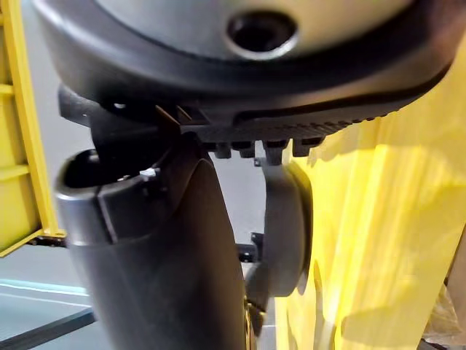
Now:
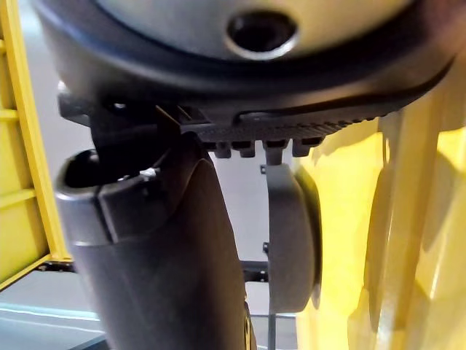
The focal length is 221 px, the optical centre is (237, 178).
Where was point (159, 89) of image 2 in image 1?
on the gripper
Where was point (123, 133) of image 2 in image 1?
on the gripper
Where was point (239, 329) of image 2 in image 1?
on the gripper
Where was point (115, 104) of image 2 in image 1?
on the gripper
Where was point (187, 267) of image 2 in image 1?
on the gripper
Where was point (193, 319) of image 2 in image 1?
on the gripper
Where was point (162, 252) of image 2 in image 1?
on the gripper
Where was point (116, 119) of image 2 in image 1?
on the gripper
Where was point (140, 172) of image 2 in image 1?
on the gripper
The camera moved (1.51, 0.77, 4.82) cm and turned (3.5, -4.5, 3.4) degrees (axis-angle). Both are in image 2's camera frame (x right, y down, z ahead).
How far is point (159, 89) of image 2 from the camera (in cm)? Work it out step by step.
Match in image 1: it moves with the camera, so can't triangulate
Depth by eye: about 5.4 cm
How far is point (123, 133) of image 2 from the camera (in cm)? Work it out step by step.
Match in image 1: it moves with the camera, so can't triangulate
Depth by eye: about 6.1 cm
